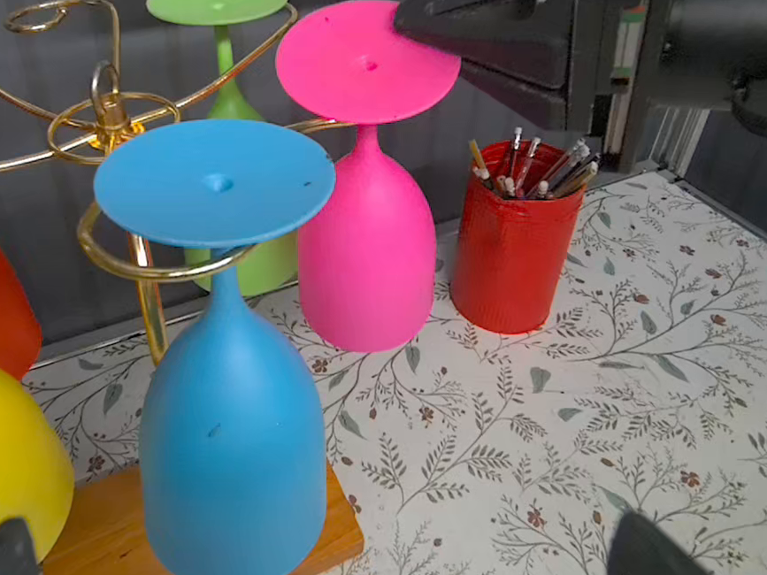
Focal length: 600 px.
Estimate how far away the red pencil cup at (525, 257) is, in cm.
54.9
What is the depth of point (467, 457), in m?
0.498
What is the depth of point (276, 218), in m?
0.171
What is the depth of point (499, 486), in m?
0.479
